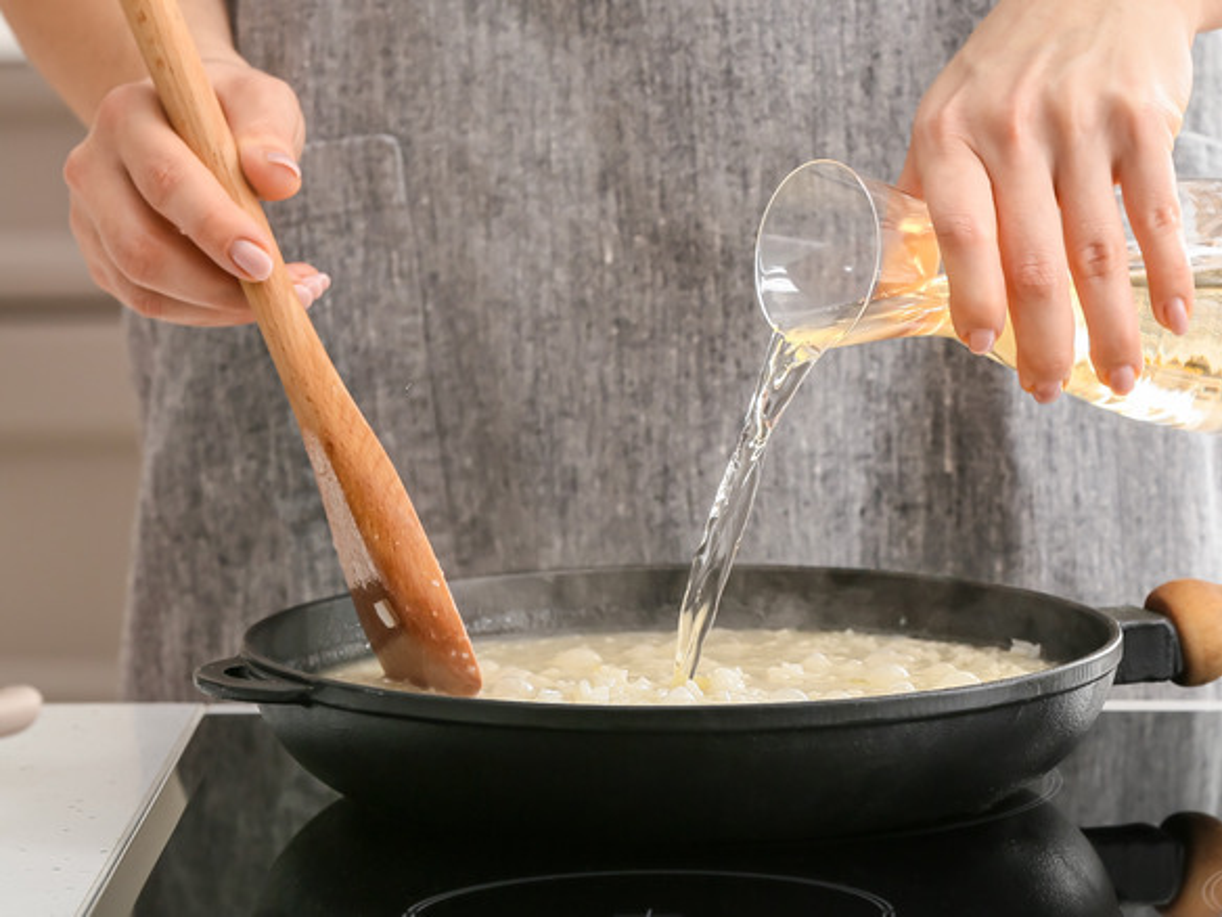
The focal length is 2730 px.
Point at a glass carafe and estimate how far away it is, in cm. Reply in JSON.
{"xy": [1187, 382], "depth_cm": 95.5}
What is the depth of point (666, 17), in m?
1.167
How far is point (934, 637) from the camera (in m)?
1.021
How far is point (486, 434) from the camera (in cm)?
120.4
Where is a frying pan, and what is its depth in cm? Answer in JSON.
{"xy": [833, 735], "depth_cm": 79.2}
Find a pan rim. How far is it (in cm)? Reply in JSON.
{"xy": [687, 714], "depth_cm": 77.9}
